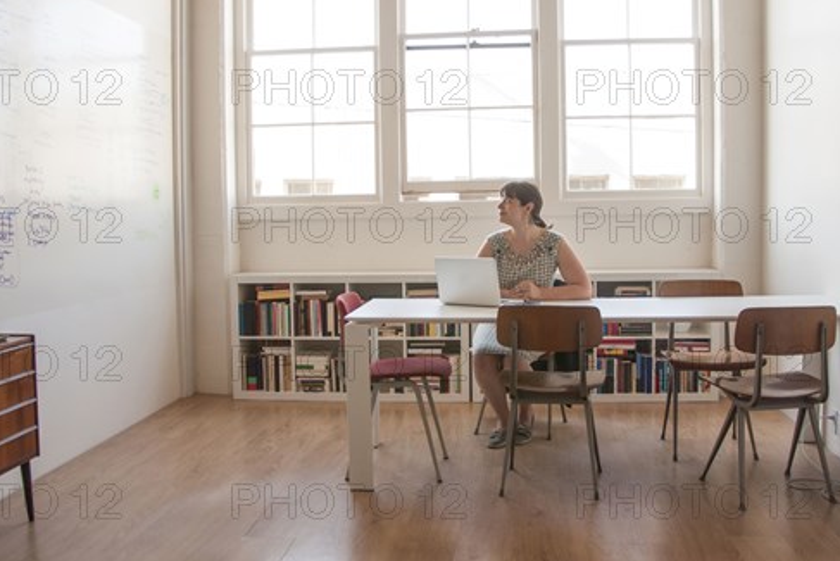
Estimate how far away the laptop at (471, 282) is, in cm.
421.1
